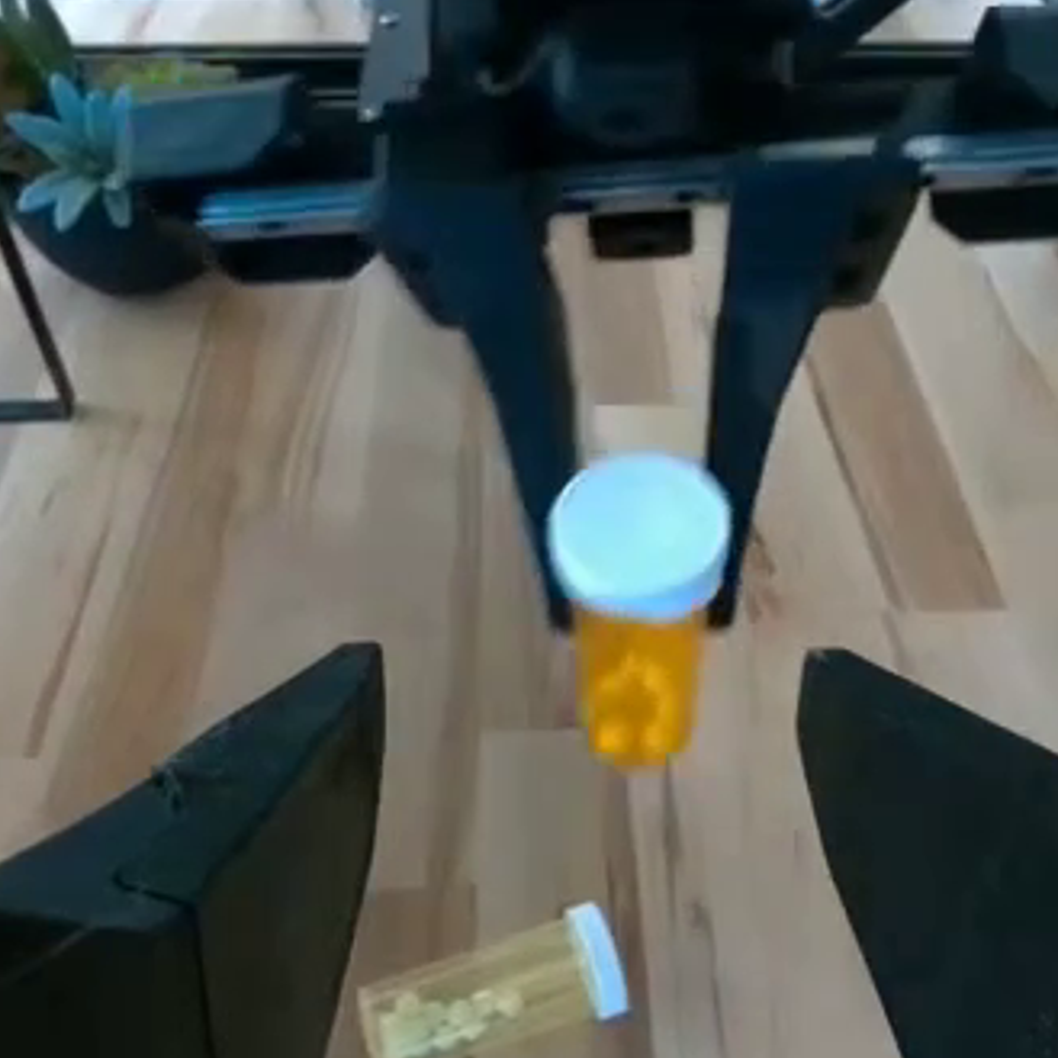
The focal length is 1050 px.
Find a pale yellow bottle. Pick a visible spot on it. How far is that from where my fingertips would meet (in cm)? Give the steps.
Where the fingertips would meet: at (615, 699), depth ≈ 11.0 cm
Pale yellow bottle: at (496, 992), depth ≈ 26.7 cm
Forward = object depth − fingertip depth = 26.7 − 11.0 = 15.7 cm
Right of the fingertips ≈ -1.6 cm
Down from the fingertips ≈ 10.3 cm
Total distance = √(forward² + right² + down²) = √(15.7² + (-1.6)² + 10.3²) = 18.8 cm
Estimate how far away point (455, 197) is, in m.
0.180
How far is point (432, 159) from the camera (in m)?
0.182
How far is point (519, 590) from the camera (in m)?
0.358
